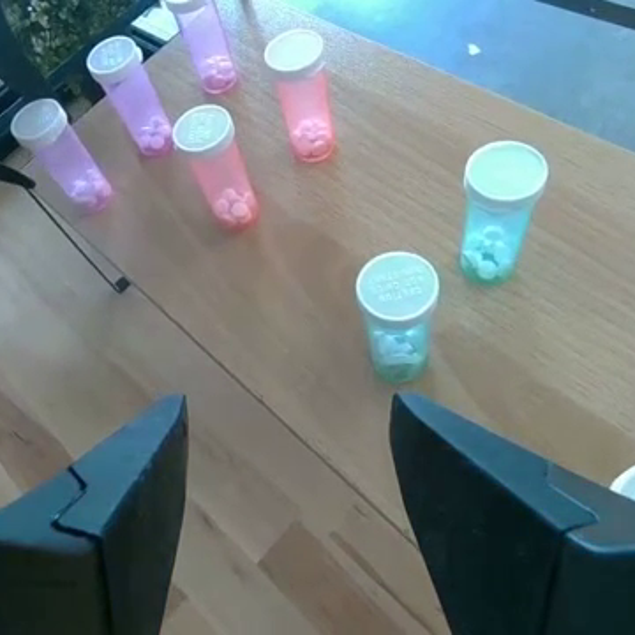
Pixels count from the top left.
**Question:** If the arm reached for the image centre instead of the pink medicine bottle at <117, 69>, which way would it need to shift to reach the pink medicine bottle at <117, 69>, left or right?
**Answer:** left

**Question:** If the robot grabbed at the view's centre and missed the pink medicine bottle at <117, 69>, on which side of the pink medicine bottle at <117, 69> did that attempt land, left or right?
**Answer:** right

